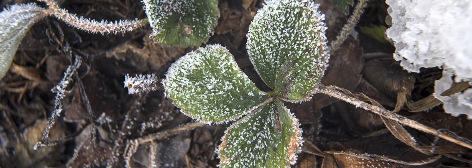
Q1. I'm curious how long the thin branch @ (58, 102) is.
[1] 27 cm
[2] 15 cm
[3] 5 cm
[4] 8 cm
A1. 3

